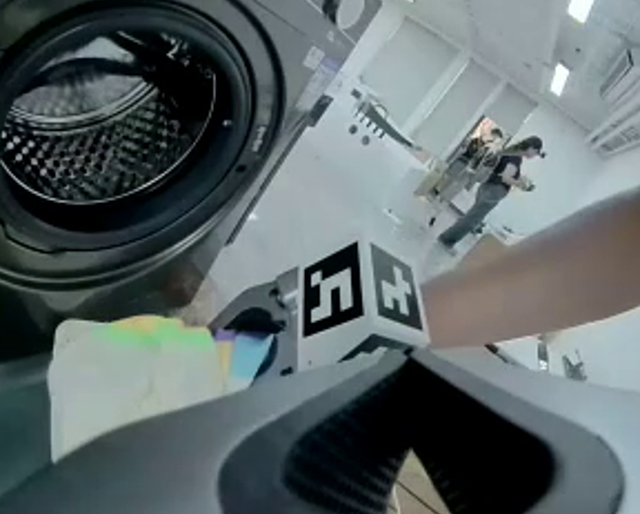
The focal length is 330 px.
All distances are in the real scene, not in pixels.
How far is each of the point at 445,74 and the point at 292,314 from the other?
571.9cm

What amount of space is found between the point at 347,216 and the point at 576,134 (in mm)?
3920

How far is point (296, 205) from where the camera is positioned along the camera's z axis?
241.9cm

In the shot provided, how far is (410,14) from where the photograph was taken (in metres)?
4.738

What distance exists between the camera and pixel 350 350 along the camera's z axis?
0.648 feet

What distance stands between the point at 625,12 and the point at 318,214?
120.56 inches

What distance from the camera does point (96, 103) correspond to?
71.3cm

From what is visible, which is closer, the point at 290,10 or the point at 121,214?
the point at 290,10

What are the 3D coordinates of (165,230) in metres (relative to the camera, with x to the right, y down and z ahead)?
(-0.271, -0.039, 0.589)

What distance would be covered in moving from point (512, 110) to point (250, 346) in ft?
18.390

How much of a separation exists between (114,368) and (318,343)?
12.5 centimetres

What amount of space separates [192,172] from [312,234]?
1655mm

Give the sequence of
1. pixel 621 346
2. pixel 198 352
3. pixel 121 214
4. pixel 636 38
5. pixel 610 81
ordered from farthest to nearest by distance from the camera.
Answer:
pixel 610 81, pixel 636 38, pixel 621 346, pixel 121 214, pixel 198 352

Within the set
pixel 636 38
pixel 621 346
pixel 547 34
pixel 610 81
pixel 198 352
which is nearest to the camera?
pixel 198 352

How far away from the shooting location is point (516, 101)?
430.3 cm

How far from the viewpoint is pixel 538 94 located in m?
4.052

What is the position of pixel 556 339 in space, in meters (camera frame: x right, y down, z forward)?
(1.480, 0.605, 1.854)

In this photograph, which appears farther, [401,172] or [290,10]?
[401,172]

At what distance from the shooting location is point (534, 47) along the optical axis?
325.0 cm

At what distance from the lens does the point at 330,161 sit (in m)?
3.530

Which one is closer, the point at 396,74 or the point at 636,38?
the point at 636,38

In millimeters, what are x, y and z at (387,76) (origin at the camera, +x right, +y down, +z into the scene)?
(1072, -3060, 5094)

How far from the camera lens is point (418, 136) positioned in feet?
16.627
